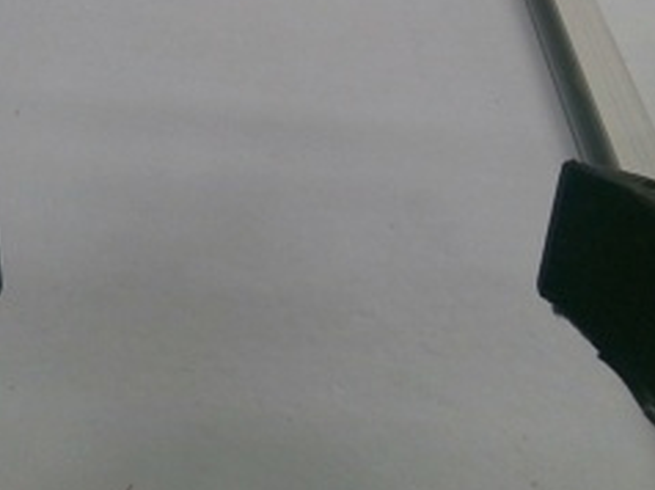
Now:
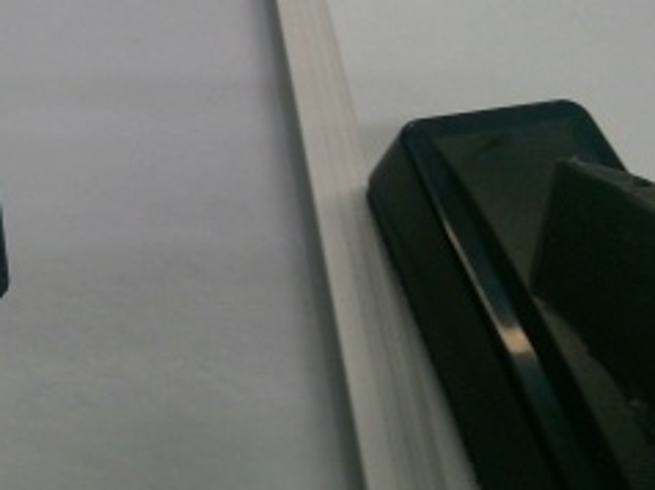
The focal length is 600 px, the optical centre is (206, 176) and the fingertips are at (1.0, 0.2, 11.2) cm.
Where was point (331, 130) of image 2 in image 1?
[636, 139]
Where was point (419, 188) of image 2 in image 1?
out of view
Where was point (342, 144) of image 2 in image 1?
[648, 152]
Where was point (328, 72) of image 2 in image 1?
[621, 87]
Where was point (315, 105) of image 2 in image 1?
[617, 115]
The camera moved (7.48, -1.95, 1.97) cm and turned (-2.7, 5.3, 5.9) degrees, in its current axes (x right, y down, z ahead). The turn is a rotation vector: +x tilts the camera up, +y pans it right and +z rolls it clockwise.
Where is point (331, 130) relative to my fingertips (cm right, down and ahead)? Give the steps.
Match in image 1: (636, 139)
Lens distortion: small
With the camera's turn undone = (636, 139) rotated by (2.7, -5.3, -5.9) degrees = (552, 75)
Parallax in x = 552 - 331 = 221 px
Pixels from centre = 552 - 206 = 346 px
Depth = (focal length * move right - pixels from centre * move ahead) / parallax = (600 * 7.48 - 346 * 1.97) / 221 = (4488 - 681.62) / 221 = 3806.38 / 221 = 17.2 cm
Right of the camera = (x - centre x) * depth / focal length = (331 - 206) * 17.2 / 600 = 3.6 cm
Down from the camera = (y - centre y) * depth / focal length = (130 - 176) * 17.2 / 600 = -1.3 cm
From the fingertips = (right, down, depth) - fingertips = (3.6, -1.3, 17.2) - (1.0, 0.2, 11.2) = (2.6, -1.5, 6.0) cm
Between the fingers? no
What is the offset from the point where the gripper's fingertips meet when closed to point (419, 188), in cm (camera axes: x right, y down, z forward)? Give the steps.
Match in image 1: out of view, so can't triangulate
Depth by eye ≈ 13.0 cm
Right of the camera = (x - centre x) * depth / focal length = (419 - 206) * 13.0 / 600 = 4.6 cm
Down from the camera = (y - centre y) * depth / focal length = (188 - 176) * 13.0 / 600 = 0.3 cm
From the fingertips = (right, down, depth) - fingertips = (4.6, 0.3, 13.0) - (1.0, 0.2, 11.2) = (3.6, 0.1, 1.8) cm
Between the fingers? no
